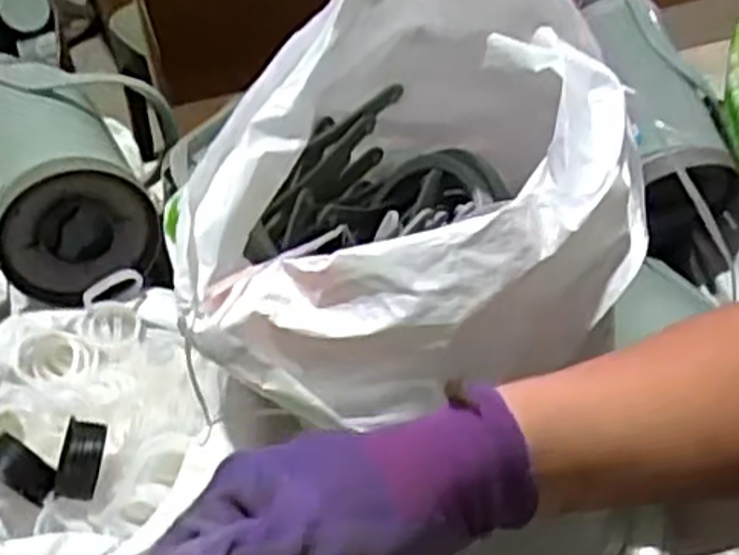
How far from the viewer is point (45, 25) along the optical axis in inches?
73.49

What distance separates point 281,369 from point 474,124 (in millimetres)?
377

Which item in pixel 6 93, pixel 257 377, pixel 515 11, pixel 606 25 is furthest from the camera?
pixel 606 25

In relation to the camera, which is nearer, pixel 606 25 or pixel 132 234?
pixel 132 234

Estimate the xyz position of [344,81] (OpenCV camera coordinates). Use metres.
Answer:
(-0.024, -0.190, 0.854)

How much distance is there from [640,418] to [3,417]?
0.653 meters

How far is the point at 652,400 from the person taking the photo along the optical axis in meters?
0.386

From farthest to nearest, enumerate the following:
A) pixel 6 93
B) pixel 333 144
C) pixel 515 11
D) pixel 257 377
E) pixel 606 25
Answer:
pixel 606 25 > pixel 6 93 > pixel 333 144 > pixel 515 11 > pixel 257 377

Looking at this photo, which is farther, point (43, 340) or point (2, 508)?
point (43, 340)

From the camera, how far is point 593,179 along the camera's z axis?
2.054 ft

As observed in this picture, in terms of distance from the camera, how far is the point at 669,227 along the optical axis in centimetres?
111.0

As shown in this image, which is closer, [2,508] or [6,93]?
[2,508]

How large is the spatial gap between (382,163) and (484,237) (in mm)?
409

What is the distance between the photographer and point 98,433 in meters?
0.777

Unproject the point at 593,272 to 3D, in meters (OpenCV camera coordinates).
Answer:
(0.171, -0.004, 0.663)

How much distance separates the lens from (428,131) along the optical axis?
0.870 metres

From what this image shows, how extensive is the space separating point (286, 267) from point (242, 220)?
8.9 centimetres

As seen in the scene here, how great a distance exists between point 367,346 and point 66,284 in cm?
49.6

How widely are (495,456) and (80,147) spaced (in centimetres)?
87.6

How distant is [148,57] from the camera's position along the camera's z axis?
7.375 feet

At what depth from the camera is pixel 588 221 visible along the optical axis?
59.4cm

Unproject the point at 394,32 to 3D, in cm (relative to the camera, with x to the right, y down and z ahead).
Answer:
(2.3, -22.1, 79.7)

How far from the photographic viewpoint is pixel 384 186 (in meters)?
0.950
